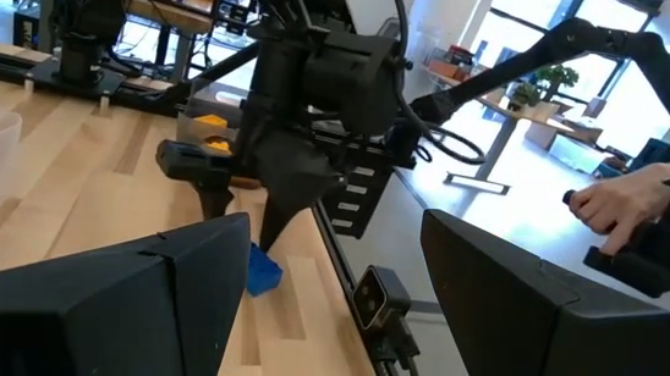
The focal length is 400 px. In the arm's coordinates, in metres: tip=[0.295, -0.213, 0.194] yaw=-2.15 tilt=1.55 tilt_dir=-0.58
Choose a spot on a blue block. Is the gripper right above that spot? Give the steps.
Blue block: pixel (263, 269)
Spot straight below the gripper: below the image
Offset right in the image ≈ 0.016 m
Offset up in the image ≈ 0.224 m
Image right, in the arm's axes = (cos(yaw), sin(yaw)) = (cos(-2.15), sin(-2.15)) = (-0.547, -0.837)
Image up, in the arm's axes = (-sin(yaw), cos(yaw)) = (0.837, -0.547)
Move = offset right × image right + offset up × image up = 0.016 × (-0.547, -0.837) + 0.224 × (0.837, -0.547) = (0.179, -0.136) m
Target = tip + move = (0.295, -0.213) + (0.179, -0.136) = (0.474, -0.349) m
Distance to move = √(0.179² + (-0.136)²) = 0.225 m
Lined up (within 0.02 m)? 0.225 ≥ 0.02, so no
